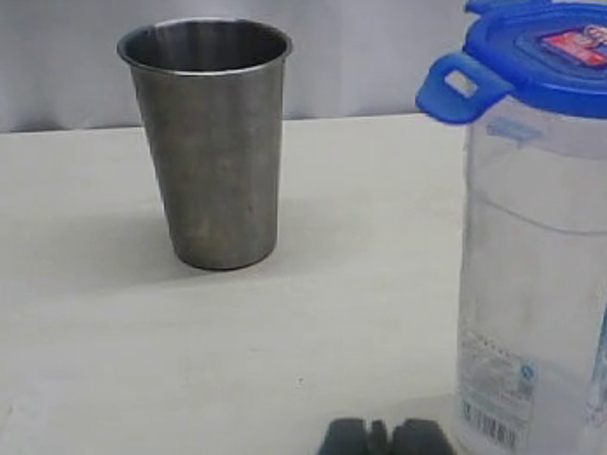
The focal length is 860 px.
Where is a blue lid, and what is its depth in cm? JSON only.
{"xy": [569, 54], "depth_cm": 27.5}
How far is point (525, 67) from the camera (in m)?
0.265
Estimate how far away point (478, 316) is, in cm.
34.3
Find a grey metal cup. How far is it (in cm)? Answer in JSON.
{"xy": [210, 142], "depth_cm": 44.9}
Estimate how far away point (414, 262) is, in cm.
52.1
